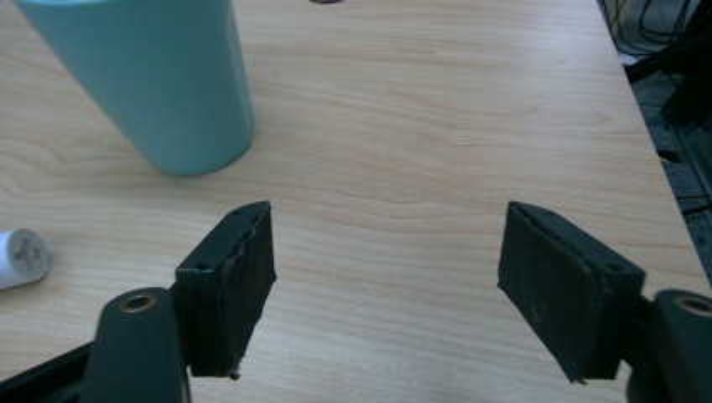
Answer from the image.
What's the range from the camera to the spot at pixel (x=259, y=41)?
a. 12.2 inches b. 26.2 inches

a

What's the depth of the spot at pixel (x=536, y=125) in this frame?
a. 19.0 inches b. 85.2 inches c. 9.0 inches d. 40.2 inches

c

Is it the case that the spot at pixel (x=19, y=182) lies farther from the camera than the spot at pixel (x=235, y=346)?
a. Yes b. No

a

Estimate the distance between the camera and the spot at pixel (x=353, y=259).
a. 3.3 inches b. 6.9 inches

b

